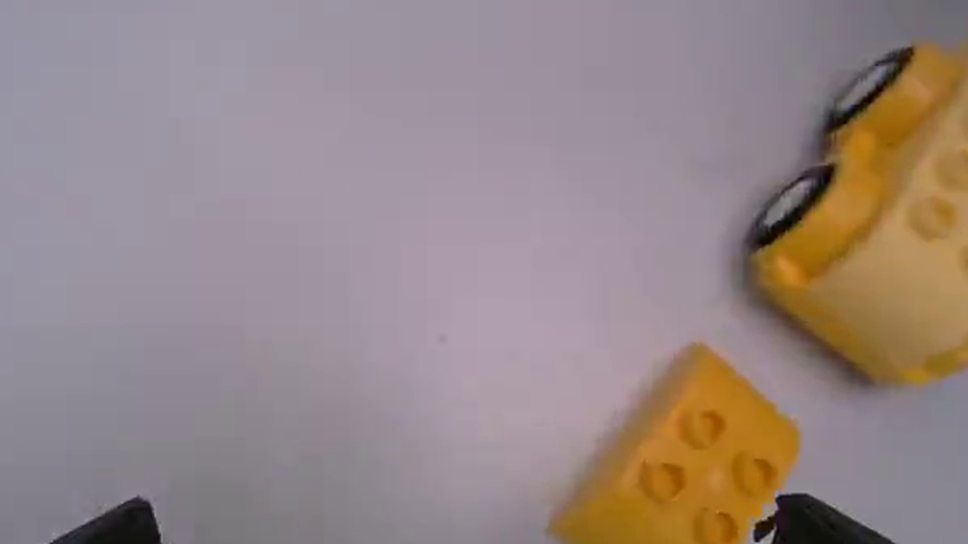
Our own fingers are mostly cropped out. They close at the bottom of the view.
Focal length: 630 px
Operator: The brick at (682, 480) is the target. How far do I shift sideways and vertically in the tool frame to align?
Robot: Right 49 millimeters, down 27 millimeters.
